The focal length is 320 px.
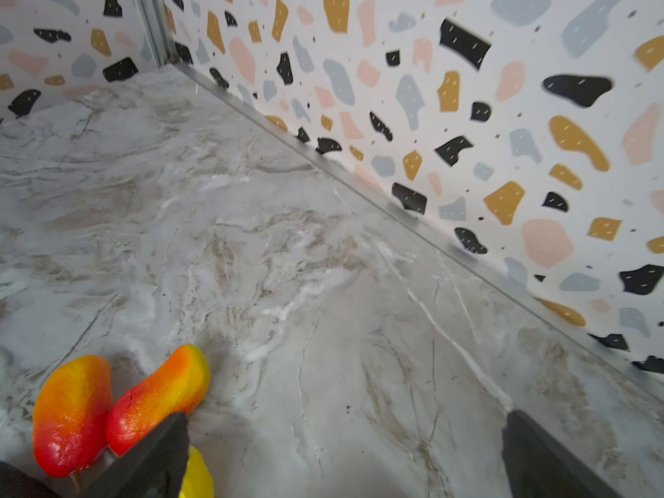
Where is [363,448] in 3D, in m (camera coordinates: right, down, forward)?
(0.028, 0.162, 0.282)

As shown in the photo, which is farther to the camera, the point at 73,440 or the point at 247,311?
the point at 247,311

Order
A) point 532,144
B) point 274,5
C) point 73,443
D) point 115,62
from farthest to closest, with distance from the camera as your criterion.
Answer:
point 115,62 → point 274,5 → point 532,144 → point 73,443

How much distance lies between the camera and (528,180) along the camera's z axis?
33.8 centimetres

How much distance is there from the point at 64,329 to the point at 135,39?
19.92 inches

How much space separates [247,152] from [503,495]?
1.548ft

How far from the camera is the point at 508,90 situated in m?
0.303

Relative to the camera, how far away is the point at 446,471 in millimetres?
277

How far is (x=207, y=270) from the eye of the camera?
14.34 inches

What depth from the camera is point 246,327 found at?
13.10 inches

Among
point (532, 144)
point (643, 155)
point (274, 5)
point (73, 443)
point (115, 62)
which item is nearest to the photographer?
point (73, 443)

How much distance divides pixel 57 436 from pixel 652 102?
1.660 ft

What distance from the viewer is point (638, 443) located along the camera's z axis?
0.303 m

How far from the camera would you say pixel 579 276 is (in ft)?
1.173

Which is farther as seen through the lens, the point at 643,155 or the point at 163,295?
the point at 163,295

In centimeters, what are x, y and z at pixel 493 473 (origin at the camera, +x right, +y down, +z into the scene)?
(14.3, 18.4, 27.9)

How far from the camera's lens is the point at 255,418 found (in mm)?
288

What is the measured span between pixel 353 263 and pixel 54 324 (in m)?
0.299

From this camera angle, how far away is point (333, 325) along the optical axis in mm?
342

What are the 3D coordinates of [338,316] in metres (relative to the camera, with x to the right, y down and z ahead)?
(0.008, 0.068, 0.348)

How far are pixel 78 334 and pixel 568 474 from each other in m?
0.379

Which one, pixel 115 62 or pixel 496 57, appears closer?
pixel 496 57

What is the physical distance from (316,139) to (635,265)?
42.7 cm
